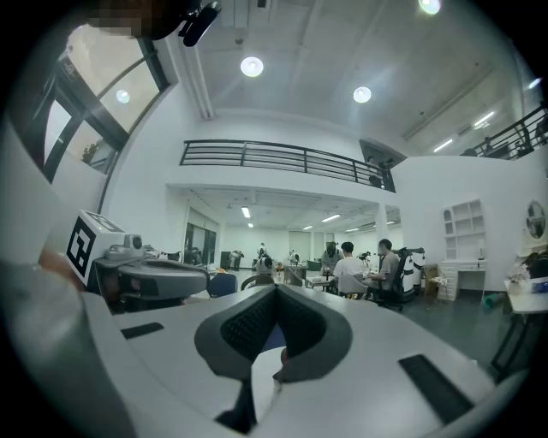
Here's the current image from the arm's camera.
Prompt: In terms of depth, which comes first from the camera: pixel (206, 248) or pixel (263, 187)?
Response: pixel (263, 187)

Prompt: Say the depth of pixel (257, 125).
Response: approx. 12.0ft

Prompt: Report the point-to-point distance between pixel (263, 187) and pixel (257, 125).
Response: approx. 8.3ft

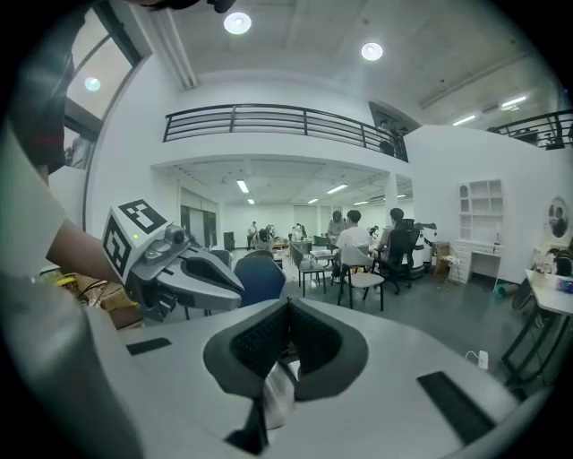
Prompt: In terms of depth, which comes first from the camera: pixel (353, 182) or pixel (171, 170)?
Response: pixel (171, 170)

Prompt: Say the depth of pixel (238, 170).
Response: approx. 11.8ft

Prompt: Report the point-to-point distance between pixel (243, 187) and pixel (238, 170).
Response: approx. 2.3ft

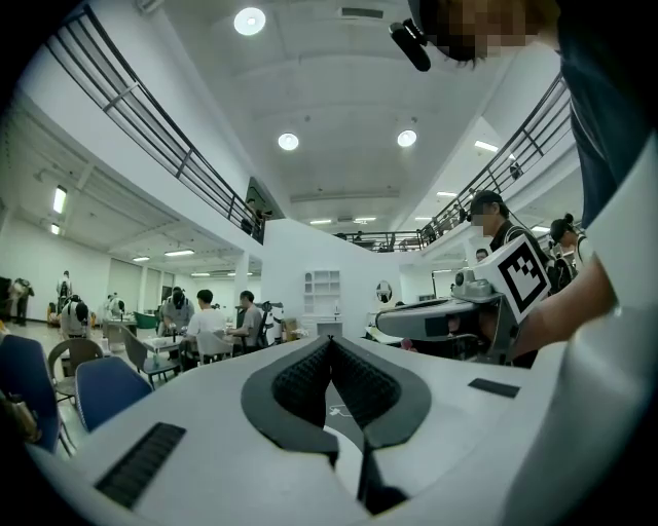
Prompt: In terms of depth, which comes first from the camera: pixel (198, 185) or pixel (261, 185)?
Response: pixel (198, 185)

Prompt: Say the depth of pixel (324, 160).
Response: approx. 17.8ft

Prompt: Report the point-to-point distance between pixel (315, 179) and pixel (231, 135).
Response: approx. 12.6ft

